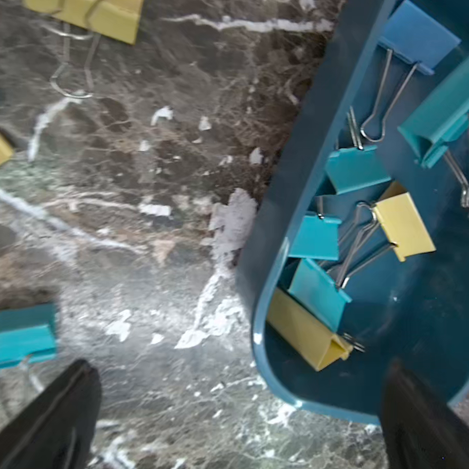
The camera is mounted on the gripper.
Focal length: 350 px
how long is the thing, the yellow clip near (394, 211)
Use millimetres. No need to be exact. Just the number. 46
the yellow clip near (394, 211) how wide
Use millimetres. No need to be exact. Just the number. 26
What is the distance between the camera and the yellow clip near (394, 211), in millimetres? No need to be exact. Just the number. 232
